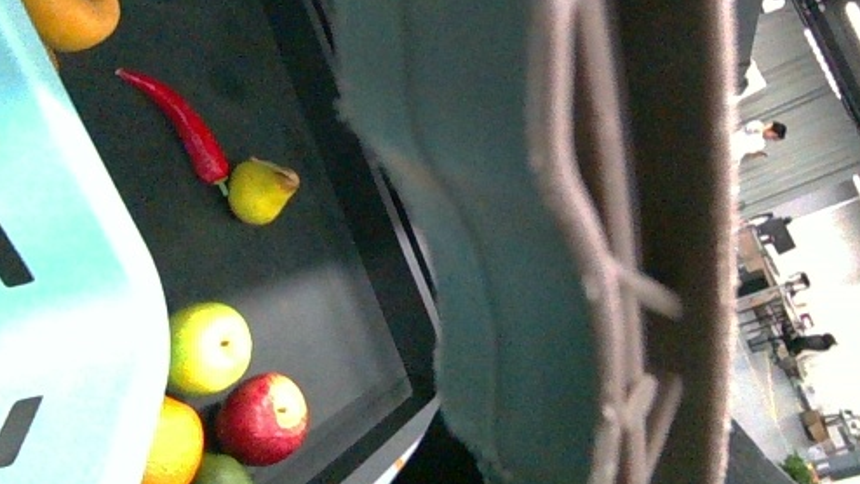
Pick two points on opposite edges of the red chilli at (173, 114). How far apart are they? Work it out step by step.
Real size ≈ 13.1 cm
Endpoints: (140, 73), (225, 179)
Size in the image = √((225 - 140)² + (179 - 73)²) = 136 px
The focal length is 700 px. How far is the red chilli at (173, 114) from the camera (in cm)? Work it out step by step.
Depth = focal length × real size / size in the image = 700 × 13.1 / 136 = 67.4 cm
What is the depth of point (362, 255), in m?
0.91
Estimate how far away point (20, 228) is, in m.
0.21
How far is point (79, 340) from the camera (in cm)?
20.6
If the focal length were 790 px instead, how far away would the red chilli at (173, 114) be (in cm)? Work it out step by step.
Depth = focal length × real size / size in the image = 790 × 13.1 / 136 = 76.1 cm
